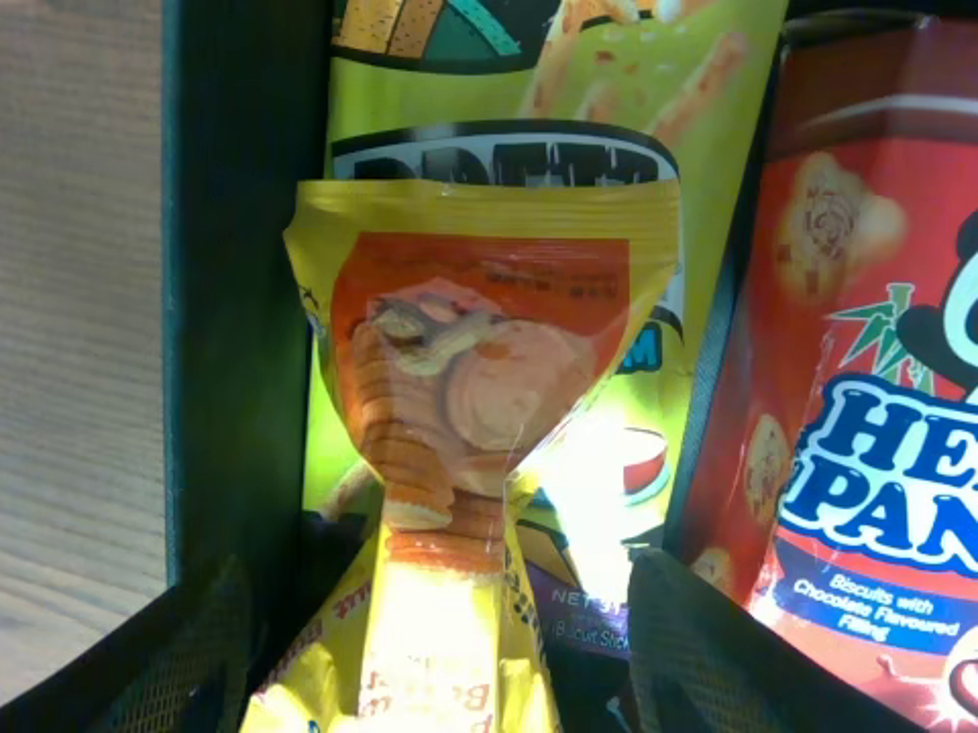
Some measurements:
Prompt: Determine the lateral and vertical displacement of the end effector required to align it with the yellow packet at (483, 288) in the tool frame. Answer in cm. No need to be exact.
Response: Aligning the claw with the yellow packet at (483, 288) in the end effector's frame takes 1 cm to the right and 4 cm up.

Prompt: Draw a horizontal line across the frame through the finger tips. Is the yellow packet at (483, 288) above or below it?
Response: In the frame, the yellow packet at (483, 288) is above the finger tips.

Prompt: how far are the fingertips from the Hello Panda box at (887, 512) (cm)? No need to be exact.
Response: The Hello Panda box at (887, 512) is 7 cm away.

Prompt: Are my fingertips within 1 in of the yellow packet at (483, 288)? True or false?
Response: false

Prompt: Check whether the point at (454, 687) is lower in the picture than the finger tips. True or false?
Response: True.

